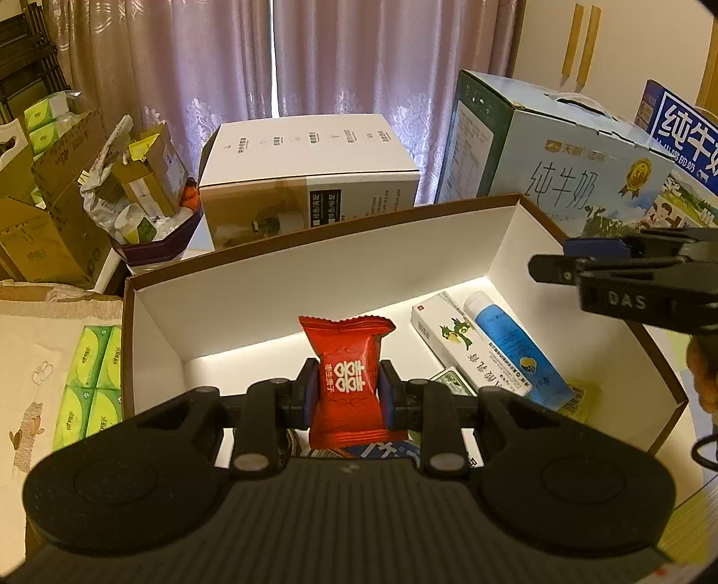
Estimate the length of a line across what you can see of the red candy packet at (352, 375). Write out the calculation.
True span ≈ 5.6 cm
Edge pixels: (347, 319), (358, 443)
Apparent span = sqrt((358 - 347)^2 + (443 - 319)^2) = 124 px
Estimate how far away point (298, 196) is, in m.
0.261
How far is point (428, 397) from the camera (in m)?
0.093
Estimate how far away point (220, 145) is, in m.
0.282
